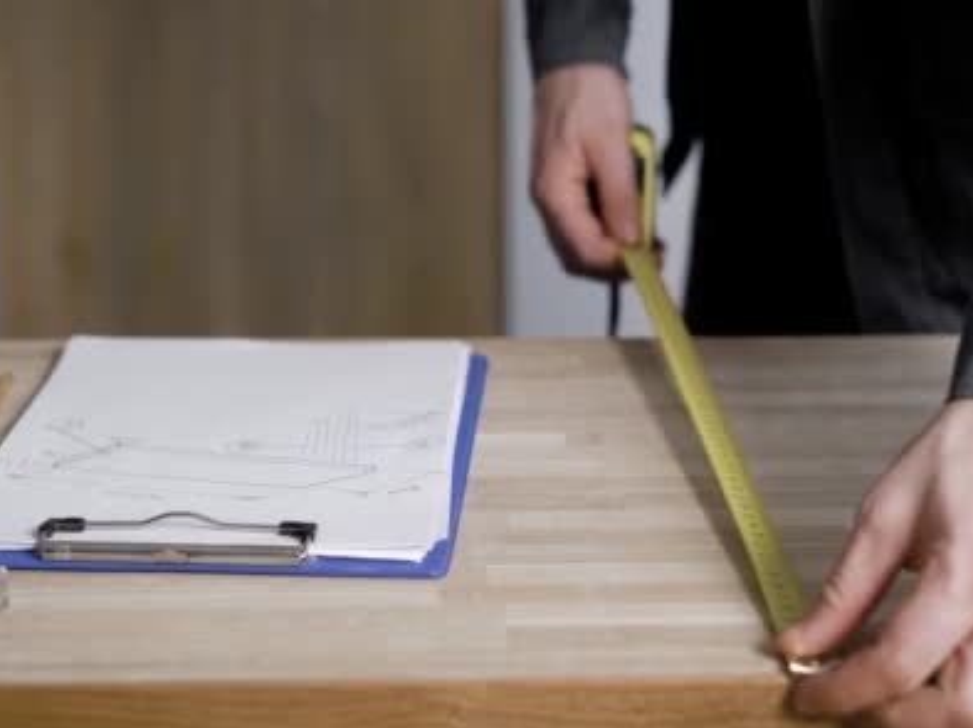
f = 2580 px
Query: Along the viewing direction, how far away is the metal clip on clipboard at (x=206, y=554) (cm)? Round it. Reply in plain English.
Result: The metal clip on clipboard at (x=206, y=554) has a depth from the camera of 112 centimeters.
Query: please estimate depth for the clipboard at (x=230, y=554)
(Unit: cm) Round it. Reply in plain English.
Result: The clipboard at (x=230, y=554) is at a depth of 112 centimeters.
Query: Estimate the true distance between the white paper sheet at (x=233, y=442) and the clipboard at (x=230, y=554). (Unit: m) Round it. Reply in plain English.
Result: The 3D distance between the white paper sheet at (x=233, y=442) and the clipboard at (x=230, y=554) comes to 0.14 meters.
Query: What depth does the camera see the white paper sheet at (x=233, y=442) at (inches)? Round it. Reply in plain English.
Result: The white paper sheet at (x=233, y=442) lies at roughly 49 inches from the camera.
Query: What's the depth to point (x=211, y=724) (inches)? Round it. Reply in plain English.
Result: The distance from the camera to point (x=211, y=724) is 40 inches.
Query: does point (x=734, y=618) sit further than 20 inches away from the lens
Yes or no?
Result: Yes
